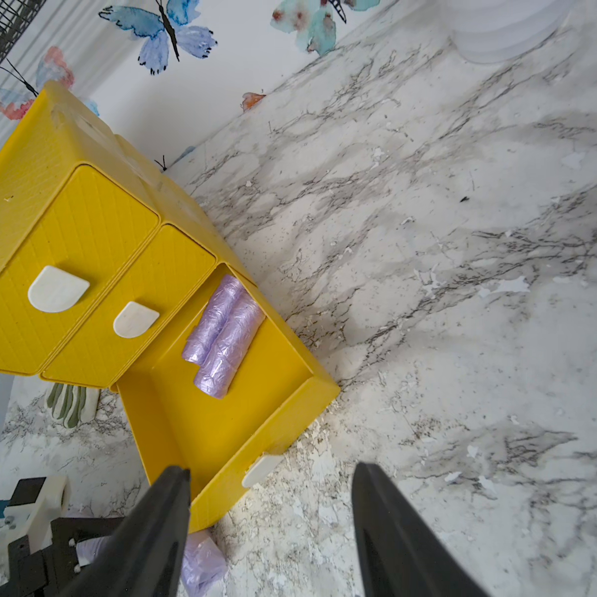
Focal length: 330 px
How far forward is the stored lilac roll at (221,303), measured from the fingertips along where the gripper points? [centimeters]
26.2
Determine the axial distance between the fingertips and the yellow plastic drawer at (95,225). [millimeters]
179
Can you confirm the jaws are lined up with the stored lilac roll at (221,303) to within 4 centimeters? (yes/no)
no
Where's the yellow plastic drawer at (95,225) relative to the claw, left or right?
left
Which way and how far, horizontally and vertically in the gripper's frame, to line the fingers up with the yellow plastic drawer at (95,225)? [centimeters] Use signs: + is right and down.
(-12.5, -2.2)
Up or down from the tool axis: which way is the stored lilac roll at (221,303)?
down
